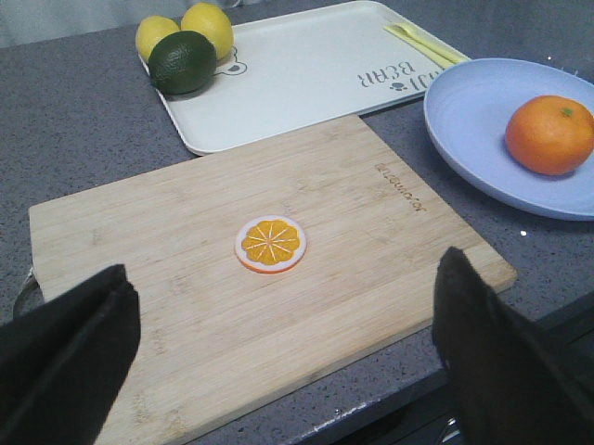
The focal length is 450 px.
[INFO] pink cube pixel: Not in the image.
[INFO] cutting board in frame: Y.
